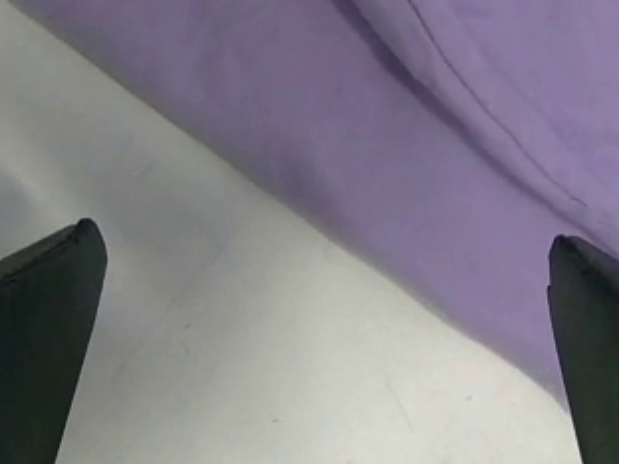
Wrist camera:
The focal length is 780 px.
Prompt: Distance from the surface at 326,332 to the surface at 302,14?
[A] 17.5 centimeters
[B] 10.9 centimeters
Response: [B]

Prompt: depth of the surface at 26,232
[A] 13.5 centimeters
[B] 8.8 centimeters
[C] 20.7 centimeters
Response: [C]

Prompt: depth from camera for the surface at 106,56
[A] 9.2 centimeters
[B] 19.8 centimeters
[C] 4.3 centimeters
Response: [B]

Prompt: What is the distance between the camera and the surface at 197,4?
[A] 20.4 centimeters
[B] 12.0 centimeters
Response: [A]

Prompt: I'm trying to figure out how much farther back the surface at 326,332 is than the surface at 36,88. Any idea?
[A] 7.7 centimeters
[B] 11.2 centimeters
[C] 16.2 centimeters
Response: [A]

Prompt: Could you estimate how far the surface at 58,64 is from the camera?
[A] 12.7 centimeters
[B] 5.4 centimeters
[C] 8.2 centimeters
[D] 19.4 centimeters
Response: [D]

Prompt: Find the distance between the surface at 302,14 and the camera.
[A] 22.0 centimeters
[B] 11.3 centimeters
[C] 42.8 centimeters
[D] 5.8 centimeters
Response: [A]

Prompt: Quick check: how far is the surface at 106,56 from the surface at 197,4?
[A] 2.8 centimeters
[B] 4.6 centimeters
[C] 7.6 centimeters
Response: [A]

